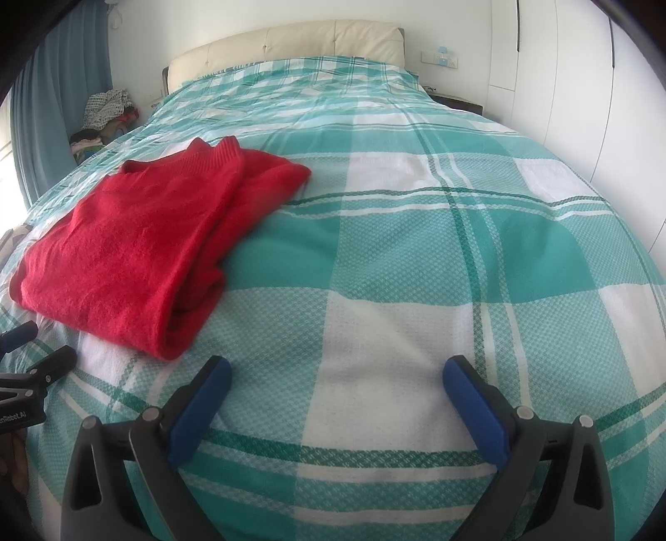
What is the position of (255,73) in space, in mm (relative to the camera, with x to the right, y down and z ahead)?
(-448, -1173, 992)

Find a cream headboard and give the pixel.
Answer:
(291, 46)

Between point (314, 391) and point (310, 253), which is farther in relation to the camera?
point (310, 253)

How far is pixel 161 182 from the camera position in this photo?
8.16 inches

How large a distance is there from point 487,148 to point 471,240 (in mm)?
167

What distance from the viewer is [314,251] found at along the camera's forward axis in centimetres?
14.1

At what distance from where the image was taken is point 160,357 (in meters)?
0.088

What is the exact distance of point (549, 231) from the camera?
12.9 centimetres

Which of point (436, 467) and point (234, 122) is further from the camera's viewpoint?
point (234, 122)

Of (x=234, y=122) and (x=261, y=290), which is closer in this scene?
(x=261, y=290)

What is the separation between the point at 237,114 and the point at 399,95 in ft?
1.675

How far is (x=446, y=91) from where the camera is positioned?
4.156ft

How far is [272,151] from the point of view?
0.238m

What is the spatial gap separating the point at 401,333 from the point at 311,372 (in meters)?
0.040

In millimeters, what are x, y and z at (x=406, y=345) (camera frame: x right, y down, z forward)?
(28, 24, 99)

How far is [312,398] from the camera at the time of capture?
0.086 m

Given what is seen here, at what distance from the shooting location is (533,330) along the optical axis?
94mm

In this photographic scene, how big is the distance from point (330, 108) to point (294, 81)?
87.2 cm
